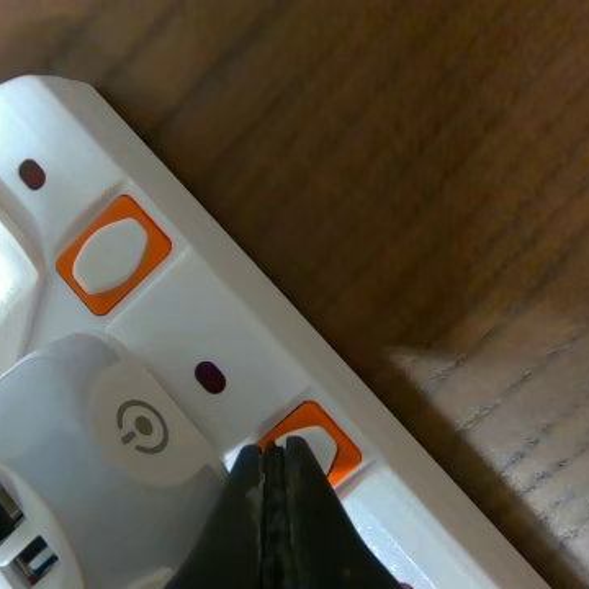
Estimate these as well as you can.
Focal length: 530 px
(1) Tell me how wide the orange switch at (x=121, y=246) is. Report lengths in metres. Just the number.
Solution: 0.015
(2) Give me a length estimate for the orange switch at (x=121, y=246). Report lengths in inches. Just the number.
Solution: 0.8
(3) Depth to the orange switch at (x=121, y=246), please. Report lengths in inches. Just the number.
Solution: 4.1
